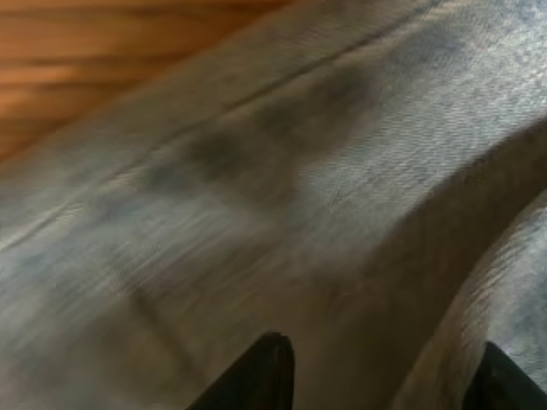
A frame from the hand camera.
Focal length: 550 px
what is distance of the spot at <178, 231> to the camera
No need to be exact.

13 cm

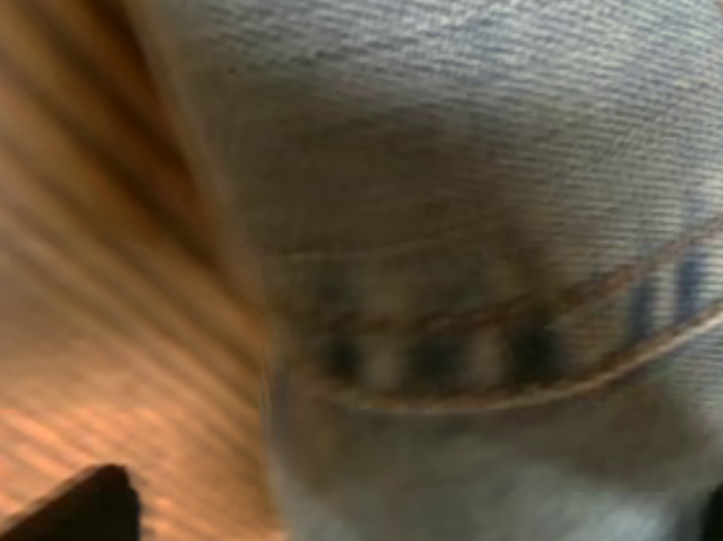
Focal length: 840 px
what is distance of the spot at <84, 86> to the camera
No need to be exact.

11 cm

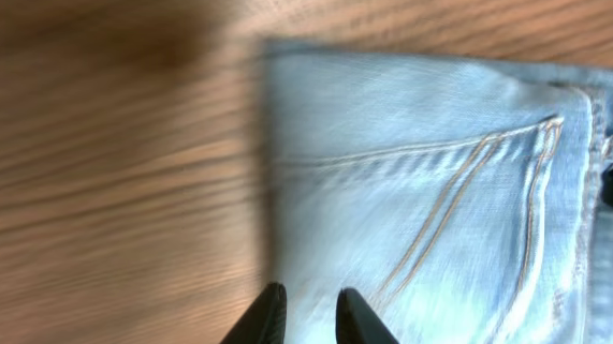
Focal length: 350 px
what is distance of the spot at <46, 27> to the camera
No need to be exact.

11 cm

